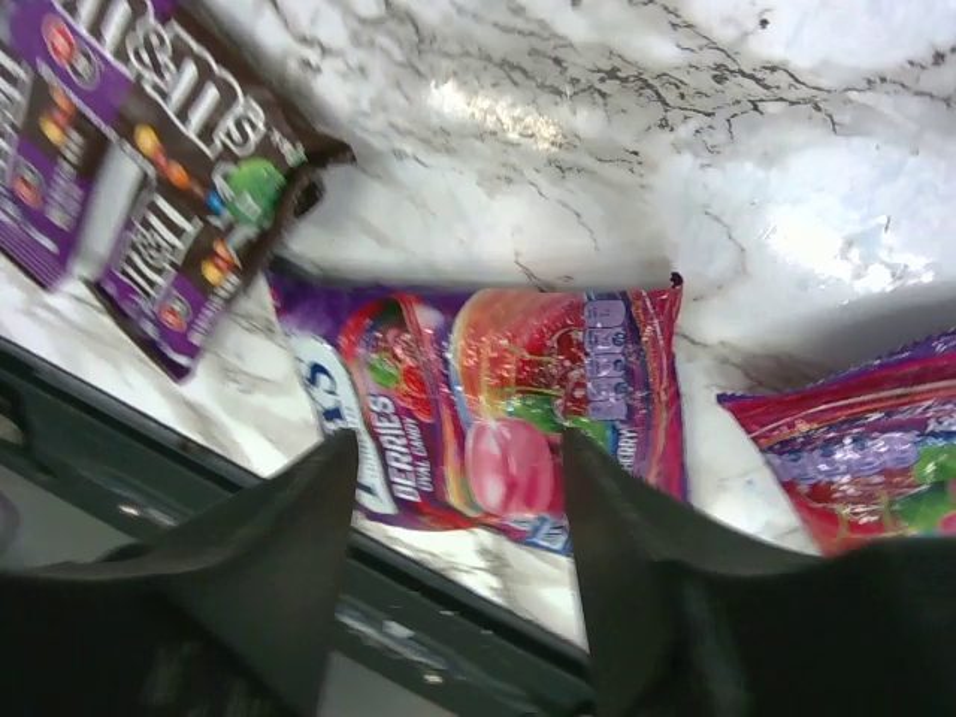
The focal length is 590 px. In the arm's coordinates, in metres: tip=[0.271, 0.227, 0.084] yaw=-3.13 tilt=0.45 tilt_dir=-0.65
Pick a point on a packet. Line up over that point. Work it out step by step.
Packet: at (456, 387)
Where the gripper would land: (512, 350)
Error right in the image ≈ -0.018 m
Error up in the image ≈ -0.017 m
Image right, in the arm's axes = (cos(yaw), sin(yaw)) = (cos(-3.13), sin(-3.13)) = (-1.000, -0.012)
Image up, in the arm's axes = (-sin(yaw), cos(yaw)) = (0.012, -1.000)
Move = error right × image right + error up × image up = -0.018 × (-1.000, -0.012) + (-0.017) × (0.012, -1.000) = (0.018, 0.017) m
Goal = tip + move = (0.271, 0.227) + (0.018, 0.017) = (0.289, 0.244) m
Distance to move = √(0.018² + 0.017²) = 0.025 m
Lined up before the move (within 0.02 m)? 0.025 ≥ 0.02, so no
